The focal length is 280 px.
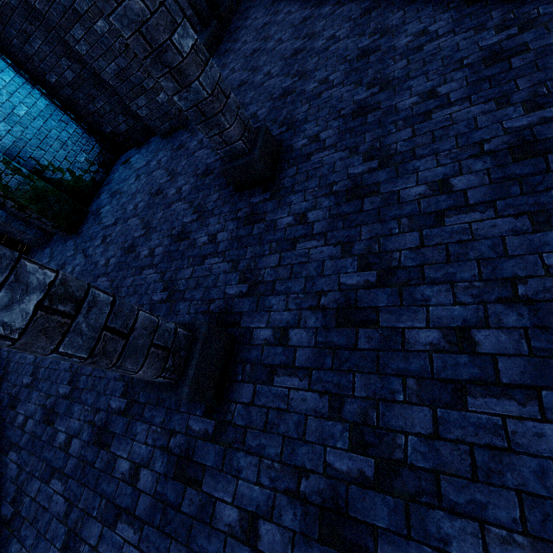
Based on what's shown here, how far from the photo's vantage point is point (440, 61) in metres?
3.51

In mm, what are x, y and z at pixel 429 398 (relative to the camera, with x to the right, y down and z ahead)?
(1069, 852, 1927)

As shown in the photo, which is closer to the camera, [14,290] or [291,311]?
[14,290]

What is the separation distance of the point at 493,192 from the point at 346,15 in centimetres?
554

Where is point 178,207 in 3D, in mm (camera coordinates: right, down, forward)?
(-1876, -1314, 5289)

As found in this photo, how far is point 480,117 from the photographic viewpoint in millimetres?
2811

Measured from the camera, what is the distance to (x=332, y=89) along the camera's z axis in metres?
4.50

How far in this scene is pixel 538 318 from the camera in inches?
72.3

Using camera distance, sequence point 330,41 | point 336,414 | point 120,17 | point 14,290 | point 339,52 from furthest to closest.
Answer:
point 330,41 → point 339,52 → point 120,17 → point 336,414 → point 14,290

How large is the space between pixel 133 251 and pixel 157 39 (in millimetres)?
3579

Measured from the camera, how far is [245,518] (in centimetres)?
215

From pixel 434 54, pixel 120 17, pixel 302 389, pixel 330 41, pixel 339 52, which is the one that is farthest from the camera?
pixel 330 41

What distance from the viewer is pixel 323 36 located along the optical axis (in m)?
5.63

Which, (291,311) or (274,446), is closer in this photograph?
(274,446)

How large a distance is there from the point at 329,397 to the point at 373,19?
628 cm

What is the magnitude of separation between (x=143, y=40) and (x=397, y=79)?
317cm

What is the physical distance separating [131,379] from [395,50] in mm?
5994

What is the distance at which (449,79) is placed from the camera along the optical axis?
3.28 m

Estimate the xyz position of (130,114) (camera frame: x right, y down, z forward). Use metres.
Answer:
(-4.15, -4.59, 7.84)

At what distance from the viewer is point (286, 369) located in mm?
2578

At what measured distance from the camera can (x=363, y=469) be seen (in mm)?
1928

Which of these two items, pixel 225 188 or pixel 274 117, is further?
pixel 274 117

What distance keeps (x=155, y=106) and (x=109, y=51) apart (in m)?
1.27
